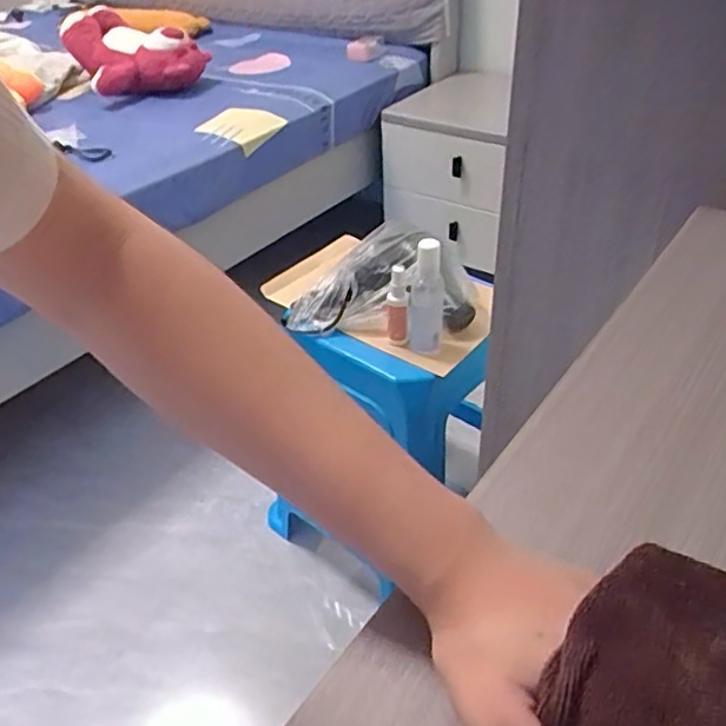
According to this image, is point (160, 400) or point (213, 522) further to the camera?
point (213, 522)

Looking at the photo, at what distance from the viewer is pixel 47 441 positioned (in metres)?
1.54

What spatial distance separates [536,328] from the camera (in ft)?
3.19

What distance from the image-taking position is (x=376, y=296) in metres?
0.95

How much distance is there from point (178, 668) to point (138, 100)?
127.3cm

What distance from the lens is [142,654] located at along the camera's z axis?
1.11 metres

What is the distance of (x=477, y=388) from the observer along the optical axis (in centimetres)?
94.7

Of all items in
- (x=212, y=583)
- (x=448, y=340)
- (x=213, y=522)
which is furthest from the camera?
(x=213, y=522)

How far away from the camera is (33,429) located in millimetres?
1545

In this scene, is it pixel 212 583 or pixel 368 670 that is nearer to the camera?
pixel 368 670

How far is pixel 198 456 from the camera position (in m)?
1.54

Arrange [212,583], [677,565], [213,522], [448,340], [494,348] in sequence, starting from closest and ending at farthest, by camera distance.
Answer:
1. [677,565]
2. [448,340]
3. [494,348]
4. [212,583]
5. [213,522]

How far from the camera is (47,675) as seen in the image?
1091mm

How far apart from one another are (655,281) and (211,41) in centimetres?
204.5

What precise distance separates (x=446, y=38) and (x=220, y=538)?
52.86 inches

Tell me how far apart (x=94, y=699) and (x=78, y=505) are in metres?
0.47

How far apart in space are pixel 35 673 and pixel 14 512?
40.7cm

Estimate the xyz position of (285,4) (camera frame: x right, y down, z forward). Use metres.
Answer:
(-0.238, -1.105, 2.052)

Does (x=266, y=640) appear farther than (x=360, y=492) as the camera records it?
Yes

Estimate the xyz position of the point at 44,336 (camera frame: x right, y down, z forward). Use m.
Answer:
(-0.546, -0.045, 1.141)

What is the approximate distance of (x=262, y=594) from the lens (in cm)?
117.8

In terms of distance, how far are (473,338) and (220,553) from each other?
658 millimetres

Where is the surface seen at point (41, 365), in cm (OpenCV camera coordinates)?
(-56.2, 0.5, 116.6)
